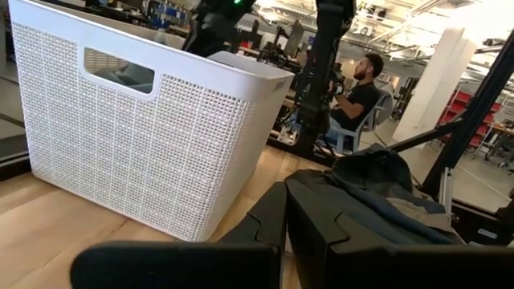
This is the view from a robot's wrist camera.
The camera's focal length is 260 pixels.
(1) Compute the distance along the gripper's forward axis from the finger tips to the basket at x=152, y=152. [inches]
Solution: 5.8
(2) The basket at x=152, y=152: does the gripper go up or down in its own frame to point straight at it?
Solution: down
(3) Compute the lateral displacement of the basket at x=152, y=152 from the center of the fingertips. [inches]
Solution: 4.6 left
